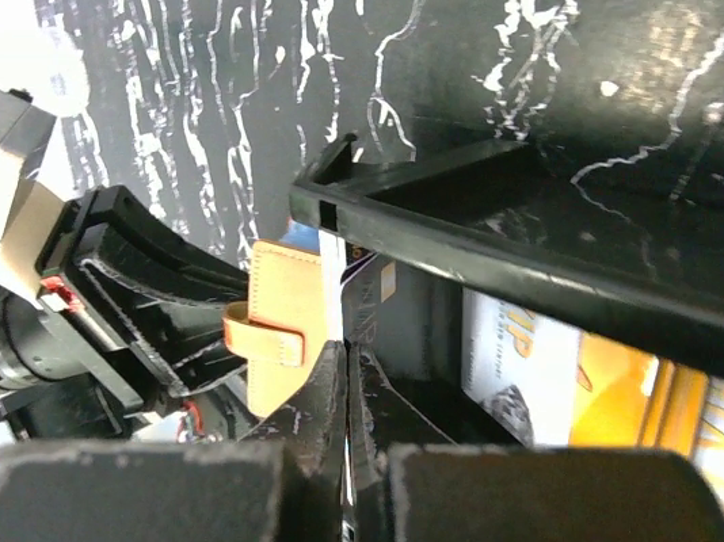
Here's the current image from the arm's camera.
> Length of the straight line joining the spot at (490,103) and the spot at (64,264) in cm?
17.2 cm
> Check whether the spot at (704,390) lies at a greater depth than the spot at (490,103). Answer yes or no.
No
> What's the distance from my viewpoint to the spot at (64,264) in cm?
20.9 cm
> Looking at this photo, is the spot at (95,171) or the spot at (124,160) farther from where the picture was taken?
The spot at (95,171)
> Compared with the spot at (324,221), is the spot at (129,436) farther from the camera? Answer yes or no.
Yes
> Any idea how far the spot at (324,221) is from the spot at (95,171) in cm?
49.3 cm
